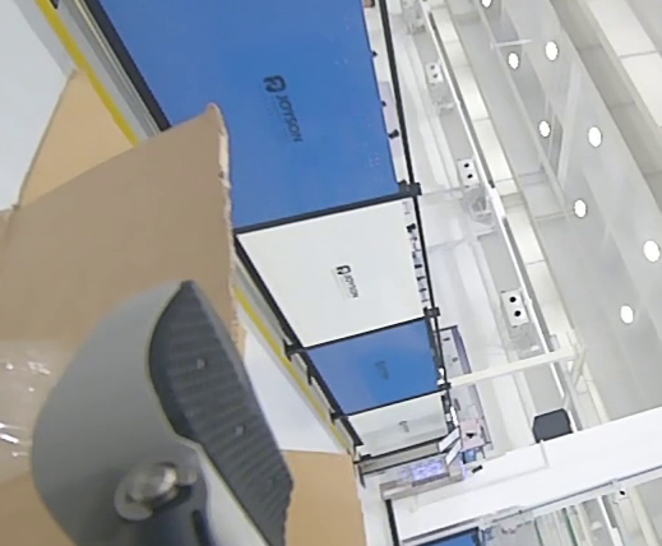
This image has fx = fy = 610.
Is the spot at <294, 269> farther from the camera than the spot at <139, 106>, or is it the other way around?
spot at <294, 269>
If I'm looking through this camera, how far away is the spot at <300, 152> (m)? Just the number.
3.21
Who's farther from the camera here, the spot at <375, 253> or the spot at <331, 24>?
spot at <375, 253>
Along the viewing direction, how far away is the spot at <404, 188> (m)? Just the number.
3.46
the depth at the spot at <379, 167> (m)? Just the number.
3.33
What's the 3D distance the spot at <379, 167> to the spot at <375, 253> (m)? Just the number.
0.71
